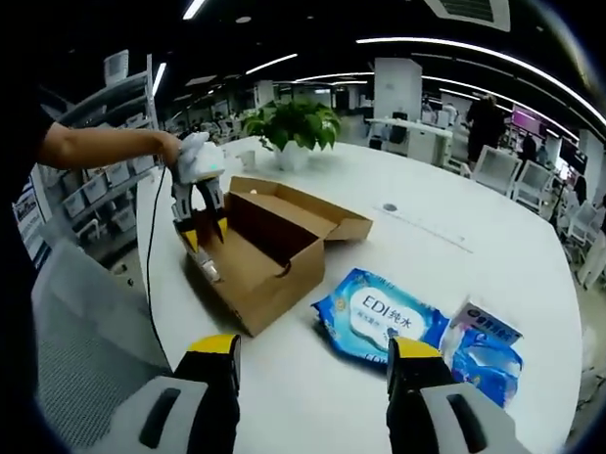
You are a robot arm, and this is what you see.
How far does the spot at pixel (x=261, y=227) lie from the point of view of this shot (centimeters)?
about 40.4 centimeters

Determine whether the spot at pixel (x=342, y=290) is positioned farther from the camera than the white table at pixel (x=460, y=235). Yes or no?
no

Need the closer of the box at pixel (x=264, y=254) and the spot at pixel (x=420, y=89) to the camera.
the box at pixel (x=264, y=254)

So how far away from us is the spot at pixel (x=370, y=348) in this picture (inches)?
about 8.2 inches

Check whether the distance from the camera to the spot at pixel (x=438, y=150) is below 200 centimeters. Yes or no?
no

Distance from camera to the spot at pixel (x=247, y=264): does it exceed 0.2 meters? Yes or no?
yes

